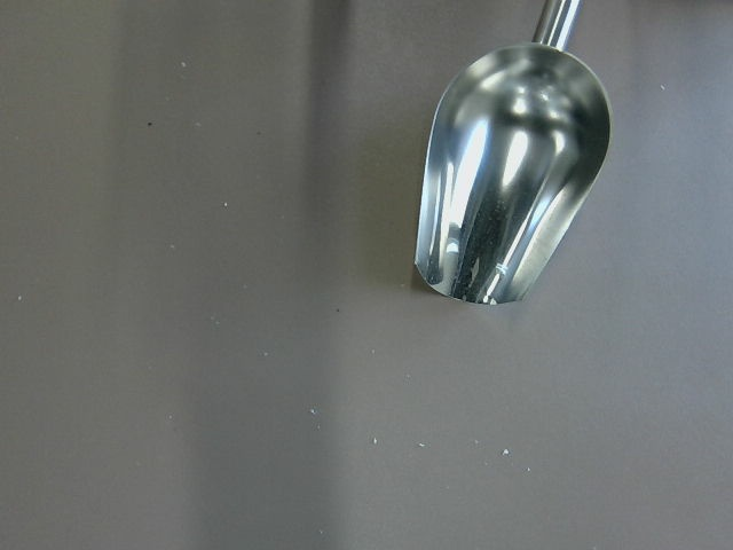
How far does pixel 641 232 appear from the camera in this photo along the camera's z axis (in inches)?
12.87

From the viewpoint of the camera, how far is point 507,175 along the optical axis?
304 mm

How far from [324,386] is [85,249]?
0.570ft

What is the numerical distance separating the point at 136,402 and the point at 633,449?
309 mm

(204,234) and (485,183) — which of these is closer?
(485,183)

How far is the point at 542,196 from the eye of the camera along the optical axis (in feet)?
0.986

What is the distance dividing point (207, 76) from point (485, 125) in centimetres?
17.5

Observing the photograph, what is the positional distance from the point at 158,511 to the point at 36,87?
0.279 metres

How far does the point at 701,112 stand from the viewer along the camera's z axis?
327 mm

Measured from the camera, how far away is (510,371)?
1.073ft

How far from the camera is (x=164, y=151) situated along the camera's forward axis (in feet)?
1.094

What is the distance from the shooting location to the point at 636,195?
327 mm

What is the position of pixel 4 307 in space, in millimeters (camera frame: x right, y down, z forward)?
(-230, 22, 334)

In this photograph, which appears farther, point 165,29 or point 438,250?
point 165,29

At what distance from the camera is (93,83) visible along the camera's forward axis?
0.335 m

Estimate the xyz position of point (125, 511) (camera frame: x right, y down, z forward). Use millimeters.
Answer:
(-152, 149, 330)

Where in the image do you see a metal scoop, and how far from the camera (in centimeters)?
(515,173), 30.3 centimeters
